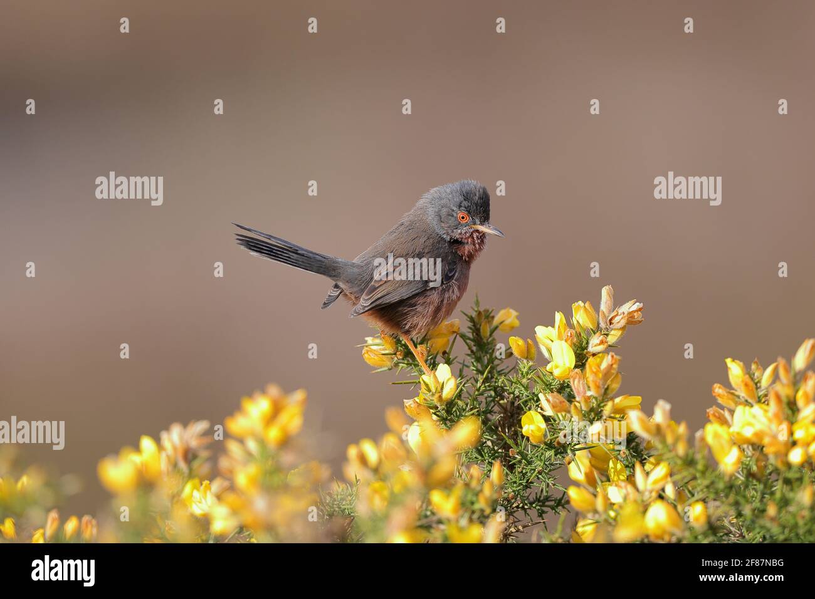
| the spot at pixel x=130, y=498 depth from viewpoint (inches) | 9 |
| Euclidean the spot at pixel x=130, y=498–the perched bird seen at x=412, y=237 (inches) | 9 |
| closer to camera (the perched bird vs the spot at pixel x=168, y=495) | spot at pixel x=168, y=495 |
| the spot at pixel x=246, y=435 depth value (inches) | 9 |
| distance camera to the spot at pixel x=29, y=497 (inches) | 10 |
